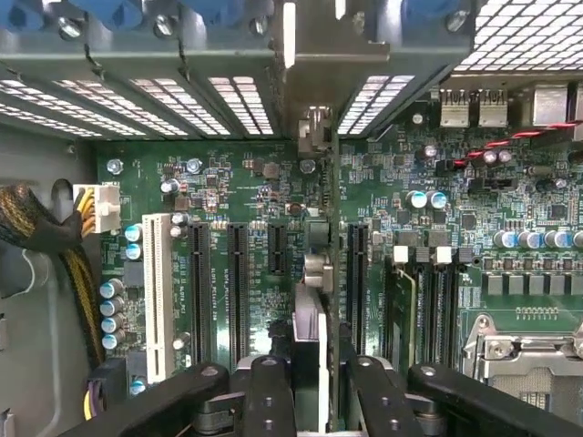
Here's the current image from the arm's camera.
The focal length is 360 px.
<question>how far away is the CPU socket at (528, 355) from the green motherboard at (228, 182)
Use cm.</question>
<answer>Best guess: 17.9 centimeters.</answer>
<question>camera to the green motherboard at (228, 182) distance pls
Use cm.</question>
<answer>About 18.5 centimeters from the camera.</answer>
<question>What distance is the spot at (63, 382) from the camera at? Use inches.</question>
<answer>Somewhere near 6.7 inches.</answer>
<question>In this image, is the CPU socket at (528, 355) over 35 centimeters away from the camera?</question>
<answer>no</answer>
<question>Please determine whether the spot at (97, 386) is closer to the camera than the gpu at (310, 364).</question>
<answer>no</answer>
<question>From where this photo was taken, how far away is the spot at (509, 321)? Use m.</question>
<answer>About 0.186 meters.</answer>
